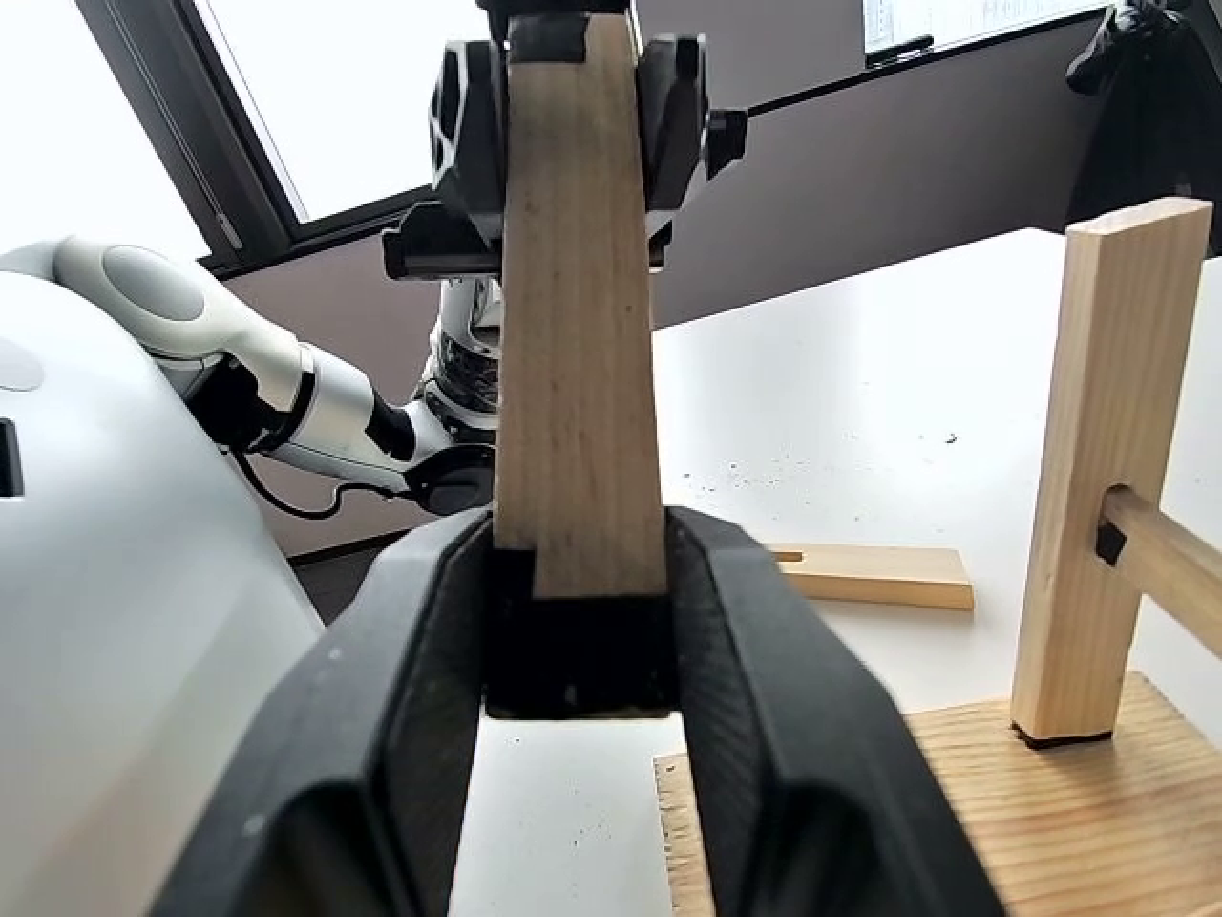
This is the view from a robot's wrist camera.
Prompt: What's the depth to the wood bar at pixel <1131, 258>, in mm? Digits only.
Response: 173

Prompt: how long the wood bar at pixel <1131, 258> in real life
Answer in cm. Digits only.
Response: 21.1

